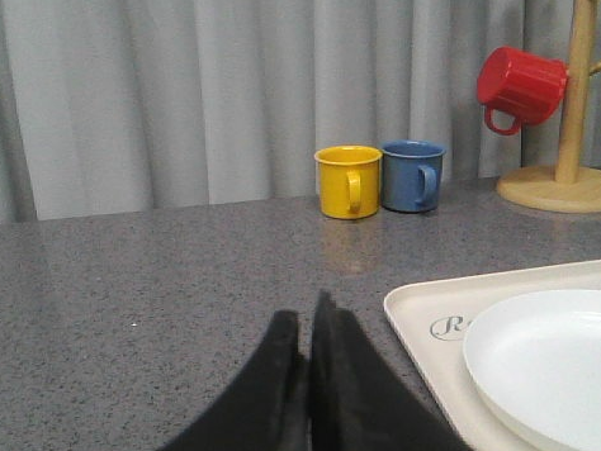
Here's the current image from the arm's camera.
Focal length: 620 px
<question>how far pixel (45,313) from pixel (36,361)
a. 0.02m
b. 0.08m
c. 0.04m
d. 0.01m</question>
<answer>b. 0.08m</answer>
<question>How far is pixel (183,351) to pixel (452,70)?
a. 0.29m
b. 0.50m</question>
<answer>b. 0.50m</answer>
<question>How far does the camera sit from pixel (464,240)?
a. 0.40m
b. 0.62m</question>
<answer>b. 0.62m</answer>
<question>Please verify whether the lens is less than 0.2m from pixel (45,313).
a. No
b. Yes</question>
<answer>a. No</answer>
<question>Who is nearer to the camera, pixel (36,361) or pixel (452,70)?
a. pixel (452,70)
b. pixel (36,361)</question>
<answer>b. pixel (36,361)</answer>
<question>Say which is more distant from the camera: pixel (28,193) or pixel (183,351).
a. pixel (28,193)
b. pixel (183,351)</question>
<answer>a. pixel (28,193)</answer>
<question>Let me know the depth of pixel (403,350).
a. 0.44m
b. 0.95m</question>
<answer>a. 0.44m</answer>
